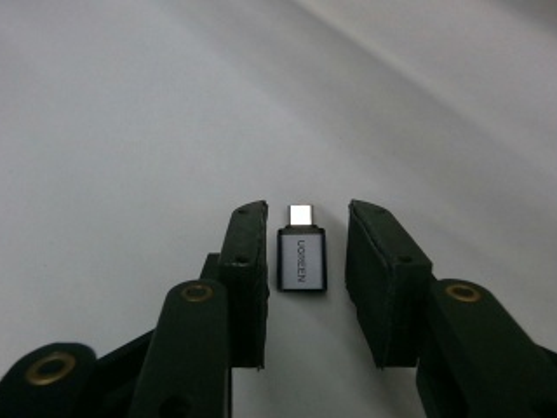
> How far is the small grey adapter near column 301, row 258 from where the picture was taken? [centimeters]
The camera is 11.1 cm from the small grey adapter near column 301, row 258.
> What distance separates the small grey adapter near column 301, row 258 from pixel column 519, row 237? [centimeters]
Around 6.4 cm, point to point.
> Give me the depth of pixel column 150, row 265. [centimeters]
11.9 cm, roughly.
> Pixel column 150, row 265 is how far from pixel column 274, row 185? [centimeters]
Somewhere around 4.7 cm.
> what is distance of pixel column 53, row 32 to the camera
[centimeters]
Depth: 15.7 cm.
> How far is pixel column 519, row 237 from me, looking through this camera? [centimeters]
Close to 11.1 cm.
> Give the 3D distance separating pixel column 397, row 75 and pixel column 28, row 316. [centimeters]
They're about 14.6 cm apart.
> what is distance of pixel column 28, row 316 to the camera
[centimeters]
The camera is 11.7 cm from pixel column 28, row 316.
